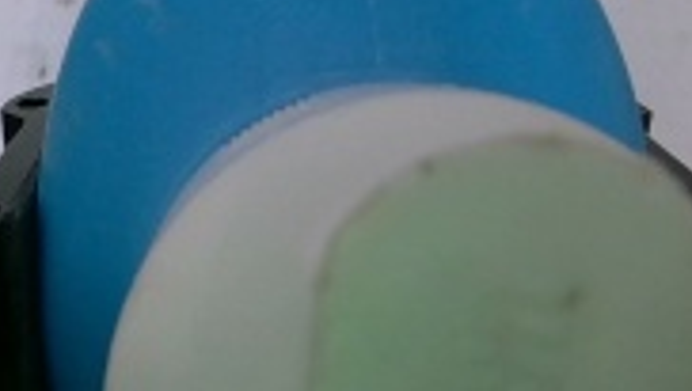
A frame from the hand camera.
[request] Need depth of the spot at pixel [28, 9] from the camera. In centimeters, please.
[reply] 32.7 centimeters
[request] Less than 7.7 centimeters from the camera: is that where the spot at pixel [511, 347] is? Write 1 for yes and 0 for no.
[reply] 1
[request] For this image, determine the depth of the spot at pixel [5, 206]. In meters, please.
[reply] 0.078 meters
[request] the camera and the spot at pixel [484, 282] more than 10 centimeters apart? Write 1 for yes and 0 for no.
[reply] 0
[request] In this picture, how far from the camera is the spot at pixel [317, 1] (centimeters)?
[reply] 7.4 centimeters
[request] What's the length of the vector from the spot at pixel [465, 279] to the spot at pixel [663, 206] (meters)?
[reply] 0.015 meters
